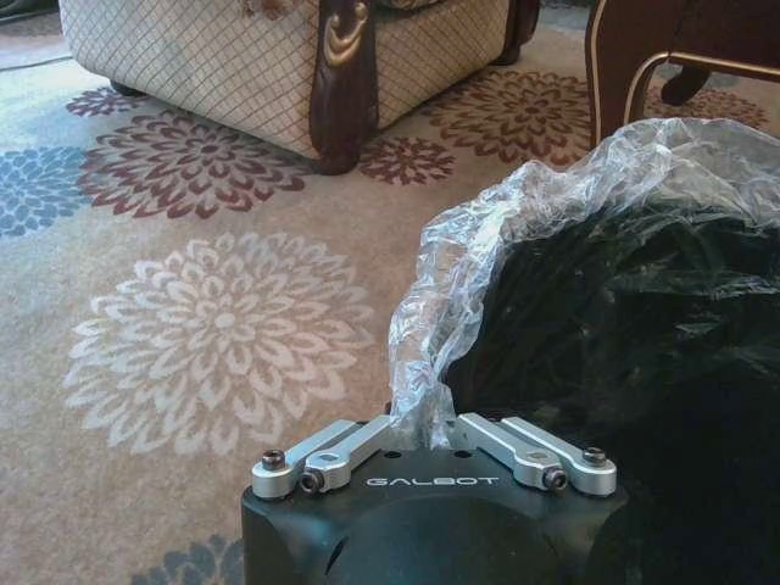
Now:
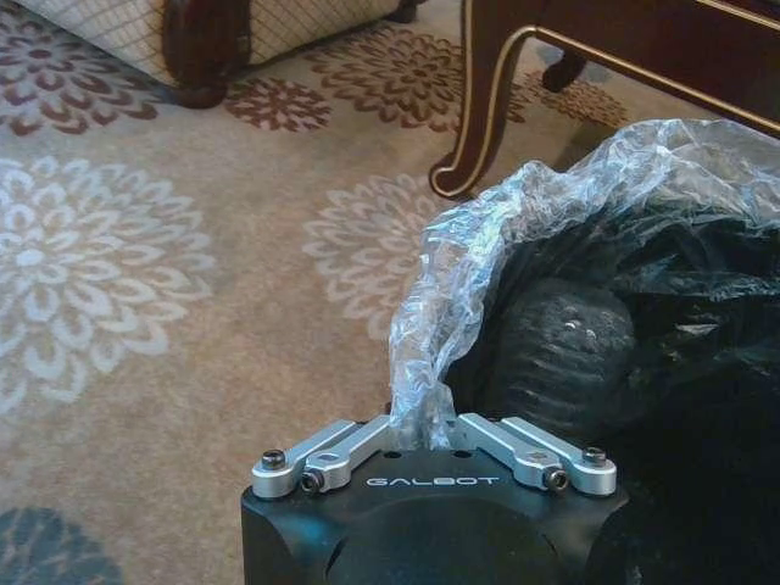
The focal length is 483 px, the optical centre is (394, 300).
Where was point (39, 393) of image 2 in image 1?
[248, 436]
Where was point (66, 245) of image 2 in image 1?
[250, 307]
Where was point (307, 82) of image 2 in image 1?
[428, 136]
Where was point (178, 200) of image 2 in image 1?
[333, 259]
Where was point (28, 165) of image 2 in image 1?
[213, 242]
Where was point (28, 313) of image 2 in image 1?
[230, 368]
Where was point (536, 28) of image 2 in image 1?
[670, 54]
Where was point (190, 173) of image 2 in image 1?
[340, 233]
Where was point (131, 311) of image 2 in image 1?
[309, 361]
